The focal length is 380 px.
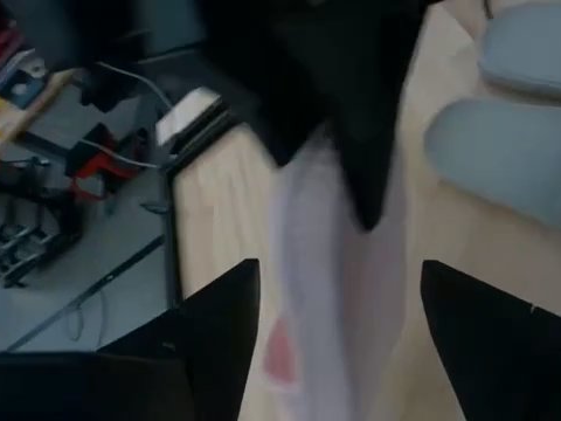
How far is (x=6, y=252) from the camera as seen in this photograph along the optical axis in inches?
117.43

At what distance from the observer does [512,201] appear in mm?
284

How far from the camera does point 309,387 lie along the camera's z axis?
0.159 m

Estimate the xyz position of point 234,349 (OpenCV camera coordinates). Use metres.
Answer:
(-0.010, 0.029, 0.080)

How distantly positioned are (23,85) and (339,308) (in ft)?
7.377

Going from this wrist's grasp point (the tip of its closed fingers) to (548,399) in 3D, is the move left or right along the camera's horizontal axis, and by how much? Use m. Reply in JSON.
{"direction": "right", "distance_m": 0.023}

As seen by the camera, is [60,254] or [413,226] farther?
[60,254]

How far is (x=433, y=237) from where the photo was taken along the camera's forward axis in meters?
0.339

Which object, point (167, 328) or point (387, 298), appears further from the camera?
point (387, 298)

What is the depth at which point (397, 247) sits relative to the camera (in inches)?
6.02

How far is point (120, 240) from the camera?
267.3cm

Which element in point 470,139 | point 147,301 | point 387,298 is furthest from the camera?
point 147,301

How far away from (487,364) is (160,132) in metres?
0.843

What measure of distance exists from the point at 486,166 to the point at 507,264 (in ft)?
0.269

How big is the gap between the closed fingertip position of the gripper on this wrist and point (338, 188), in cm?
2.7

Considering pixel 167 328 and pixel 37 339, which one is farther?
pixel 37 339

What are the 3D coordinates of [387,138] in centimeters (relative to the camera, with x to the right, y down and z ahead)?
(3.2, -2.2, 11.2)

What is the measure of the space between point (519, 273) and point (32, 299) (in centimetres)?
375.3

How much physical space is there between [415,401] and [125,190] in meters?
2.875

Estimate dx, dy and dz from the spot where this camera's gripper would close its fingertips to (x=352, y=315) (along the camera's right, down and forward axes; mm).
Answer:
(7, 17, 23)

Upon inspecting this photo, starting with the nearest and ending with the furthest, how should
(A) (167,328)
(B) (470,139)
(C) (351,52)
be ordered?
(A) (167,328), (C) (351,52), (B) (470,139)

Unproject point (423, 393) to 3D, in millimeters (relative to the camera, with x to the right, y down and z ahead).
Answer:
(117, 149, 298)

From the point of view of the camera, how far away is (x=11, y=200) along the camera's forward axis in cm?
281.1

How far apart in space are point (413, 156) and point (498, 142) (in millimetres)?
132

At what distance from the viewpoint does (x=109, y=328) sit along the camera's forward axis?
7.785ft

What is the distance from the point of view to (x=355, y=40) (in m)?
0.089

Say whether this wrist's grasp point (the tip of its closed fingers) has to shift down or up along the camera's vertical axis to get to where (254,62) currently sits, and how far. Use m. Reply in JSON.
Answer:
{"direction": "up", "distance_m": 0.062}
